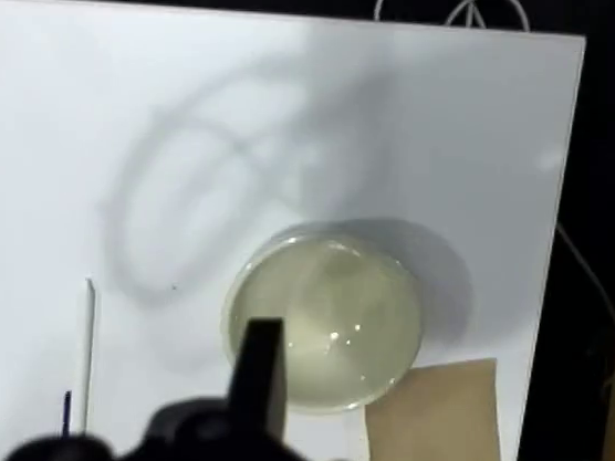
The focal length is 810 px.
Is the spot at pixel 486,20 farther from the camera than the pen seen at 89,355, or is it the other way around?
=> the spot at pixel 486,20
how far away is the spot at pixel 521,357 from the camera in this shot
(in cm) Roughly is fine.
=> 62 cm
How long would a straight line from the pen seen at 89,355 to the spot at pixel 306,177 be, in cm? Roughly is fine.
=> 20 cm
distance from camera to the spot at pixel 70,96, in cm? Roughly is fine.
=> 52 cm
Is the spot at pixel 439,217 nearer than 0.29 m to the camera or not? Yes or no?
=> no
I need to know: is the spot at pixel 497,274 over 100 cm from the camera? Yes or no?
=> no
